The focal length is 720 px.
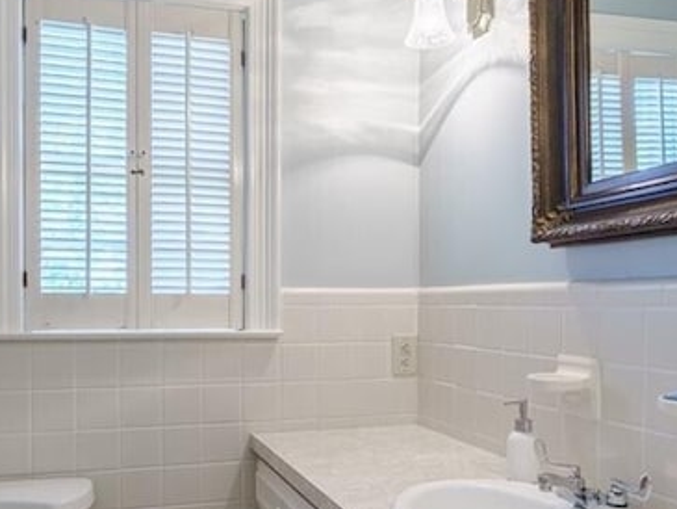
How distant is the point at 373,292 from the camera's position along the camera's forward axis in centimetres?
223

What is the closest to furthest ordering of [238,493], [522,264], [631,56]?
[631,56] < [522,264] < [238,493]

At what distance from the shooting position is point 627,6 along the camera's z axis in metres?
1.46

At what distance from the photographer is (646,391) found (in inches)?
53.0

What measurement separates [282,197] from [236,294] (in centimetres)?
32

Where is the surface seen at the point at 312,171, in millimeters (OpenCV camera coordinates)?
(-78, -247, 2179)

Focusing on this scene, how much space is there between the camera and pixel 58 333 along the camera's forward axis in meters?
1.91

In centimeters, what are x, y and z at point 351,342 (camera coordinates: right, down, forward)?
(4, 27, 220)

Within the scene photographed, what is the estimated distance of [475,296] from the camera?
1.94 meters

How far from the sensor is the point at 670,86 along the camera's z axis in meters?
1.34

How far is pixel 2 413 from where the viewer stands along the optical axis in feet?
6.15

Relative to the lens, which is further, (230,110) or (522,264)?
(230,110)

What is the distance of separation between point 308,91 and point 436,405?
1.01 m

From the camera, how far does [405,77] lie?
229 cm

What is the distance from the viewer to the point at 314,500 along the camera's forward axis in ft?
5.00

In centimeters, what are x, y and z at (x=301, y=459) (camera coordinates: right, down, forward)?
(-9, 51, 177)

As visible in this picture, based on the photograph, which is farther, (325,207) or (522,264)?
(325,207)

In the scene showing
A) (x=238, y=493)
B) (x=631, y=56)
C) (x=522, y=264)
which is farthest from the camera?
(x=238, y=493)

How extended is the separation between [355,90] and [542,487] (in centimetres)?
131

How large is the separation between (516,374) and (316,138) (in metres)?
0.92

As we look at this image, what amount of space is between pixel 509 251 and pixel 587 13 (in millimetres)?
571

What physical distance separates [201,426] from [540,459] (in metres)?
0.99
